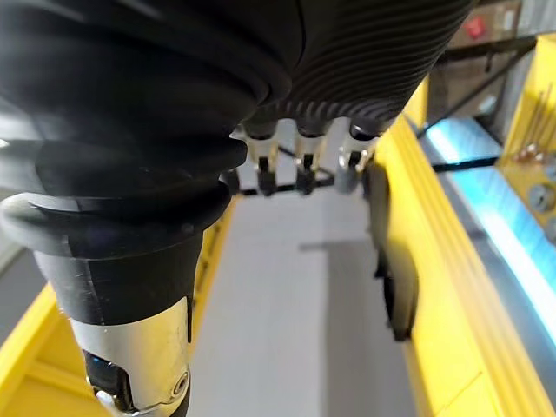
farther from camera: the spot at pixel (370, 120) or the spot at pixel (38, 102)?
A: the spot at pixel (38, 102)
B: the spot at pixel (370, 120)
B: the spot at pixel (370, 120)
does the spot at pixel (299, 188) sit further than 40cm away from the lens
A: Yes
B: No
B: No
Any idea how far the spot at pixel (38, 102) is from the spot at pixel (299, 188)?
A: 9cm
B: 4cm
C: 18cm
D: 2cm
C: 18cm
